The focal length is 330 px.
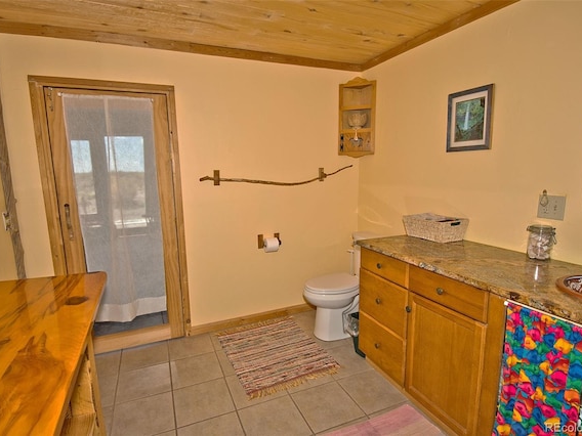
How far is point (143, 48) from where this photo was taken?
2.39m

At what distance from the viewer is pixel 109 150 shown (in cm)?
237

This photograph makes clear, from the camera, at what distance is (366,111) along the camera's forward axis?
307cm

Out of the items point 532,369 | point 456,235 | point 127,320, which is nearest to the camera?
point 532,369

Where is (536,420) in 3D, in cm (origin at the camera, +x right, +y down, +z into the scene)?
(96, 79, 130)

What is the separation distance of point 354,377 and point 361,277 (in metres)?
0.68

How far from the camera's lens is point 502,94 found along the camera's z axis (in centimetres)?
197

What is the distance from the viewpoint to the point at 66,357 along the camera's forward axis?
2.95 feet

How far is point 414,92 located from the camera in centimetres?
256

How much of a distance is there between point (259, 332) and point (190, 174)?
4.86 feet

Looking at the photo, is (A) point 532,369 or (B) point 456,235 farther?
(B) point 456,235

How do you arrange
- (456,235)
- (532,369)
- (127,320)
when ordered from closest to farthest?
(532,369) < (456,235) < (127,320)

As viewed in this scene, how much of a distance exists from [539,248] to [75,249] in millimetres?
3014

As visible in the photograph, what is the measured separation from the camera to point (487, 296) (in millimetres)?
1479

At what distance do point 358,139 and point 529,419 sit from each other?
7.75ft

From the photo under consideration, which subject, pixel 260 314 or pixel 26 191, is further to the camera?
pixel 260 314

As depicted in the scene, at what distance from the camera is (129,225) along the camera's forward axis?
250 cm

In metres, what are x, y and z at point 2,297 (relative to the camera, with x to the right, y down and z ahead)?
(-1.16, 0.32, 1.28)

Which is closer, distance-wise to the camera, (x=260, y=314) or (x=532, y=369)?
(x=532, y=369)

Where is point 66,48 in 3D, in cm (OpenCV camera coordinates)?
(-155, -117, 221)

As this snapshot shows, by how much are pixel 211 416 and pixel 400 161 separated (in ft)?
7.60

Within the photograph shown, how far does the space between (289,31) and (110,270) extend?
7.35 ft

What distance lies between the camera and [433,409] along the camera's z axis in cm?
181
